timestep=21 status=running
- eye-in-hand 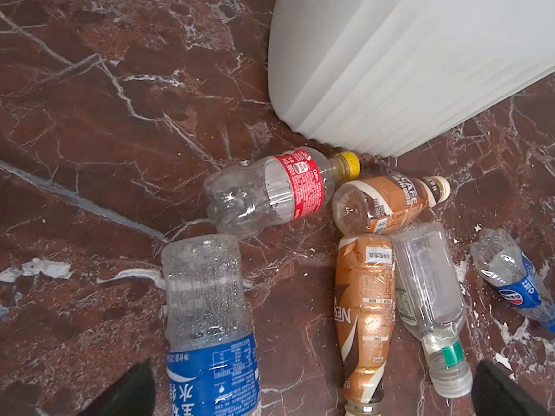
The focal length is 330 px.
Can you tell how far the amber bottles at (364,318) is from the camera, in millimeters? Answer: 291
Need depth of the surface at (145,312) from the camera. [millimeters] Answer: 291
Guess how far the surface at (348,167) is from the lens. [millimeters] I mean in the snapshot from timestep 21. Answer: 337
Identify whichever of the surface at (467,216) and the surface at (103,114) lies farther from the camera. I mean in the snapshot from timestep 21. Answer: surface at (467,216)
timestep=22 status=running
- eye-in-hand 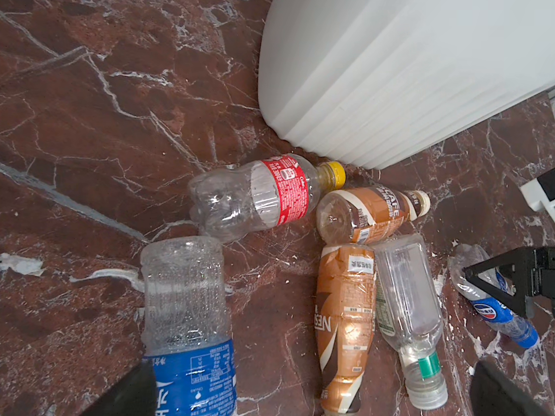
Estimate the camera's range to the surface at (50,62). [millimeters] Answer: 315
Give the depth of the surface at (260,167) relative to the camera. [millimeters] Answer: 302
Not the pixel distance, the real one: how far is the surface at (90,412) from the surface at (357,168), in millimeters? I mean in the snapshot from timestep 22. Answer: 380
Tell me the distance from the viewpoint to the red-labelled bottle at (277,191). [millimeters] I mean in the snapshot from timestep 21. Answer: 291
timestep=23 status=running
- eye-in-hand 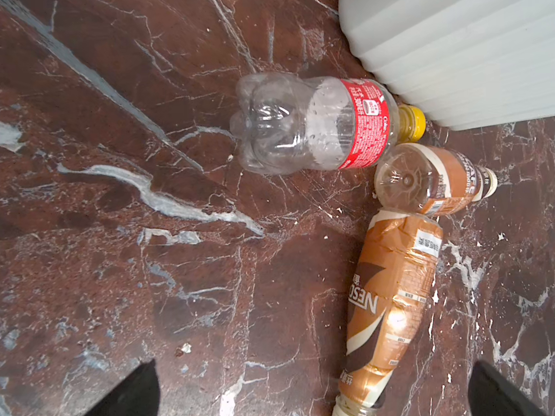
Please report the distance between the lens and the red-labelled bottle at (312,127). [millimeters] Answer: 199
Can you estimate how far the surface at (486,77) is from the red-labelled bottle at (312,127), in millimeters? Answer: 138
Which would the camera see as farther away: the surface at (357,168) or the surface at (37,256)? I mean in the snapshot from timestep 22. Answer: surface at (357,168)
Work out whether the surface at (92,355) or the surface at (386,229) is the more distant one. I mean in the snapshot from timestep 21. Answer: surface at (386,229)
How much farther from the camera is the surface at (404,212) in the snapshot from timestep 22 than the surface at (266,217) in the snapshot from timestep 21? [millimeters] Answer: 76
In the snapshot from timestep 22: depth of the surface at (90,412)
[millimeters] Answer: 81
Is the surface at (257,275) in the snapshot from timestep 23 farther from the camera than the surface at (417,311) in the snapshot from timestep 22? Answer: nope
